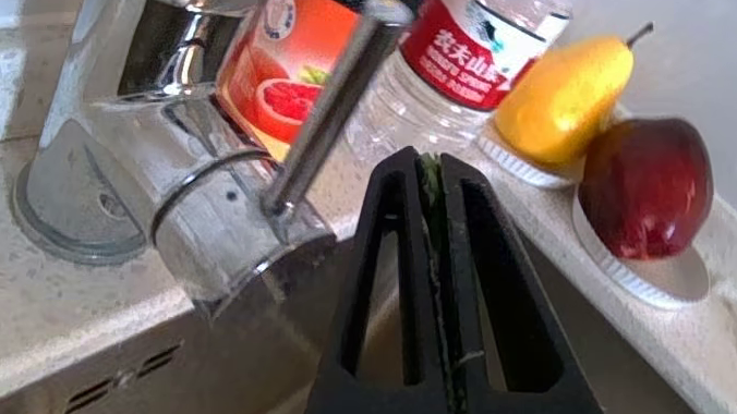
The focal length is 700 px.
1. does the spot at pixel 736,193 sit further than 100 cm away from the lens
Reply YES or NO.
NO.
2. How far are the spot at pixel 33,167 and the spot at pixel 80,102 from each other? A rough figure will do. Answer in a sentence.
As the crow flies, the spot at pixel 33,167 to the spot at pixel 80,102 is 4 cm.
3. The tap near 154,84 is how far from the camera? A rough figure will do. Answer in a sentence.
From the viewpoint of this photo, the tap near 154,84 is 20 cm away.
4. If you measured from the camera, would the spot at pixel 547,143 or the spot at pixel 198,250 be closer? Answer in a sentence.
Out of the spot at pixel 547,143 and the spot at pixel 198,250, closest to the camera is the spot at pixel 198,250.
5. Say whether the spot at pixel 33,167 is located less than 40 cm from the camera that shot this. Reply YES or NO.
YES.
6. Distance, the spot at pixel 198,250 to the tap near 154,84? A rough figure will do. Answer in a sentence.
The segment joining the spot at pixel 198,250 and the tap near 154,84 has a length of 5 cm.
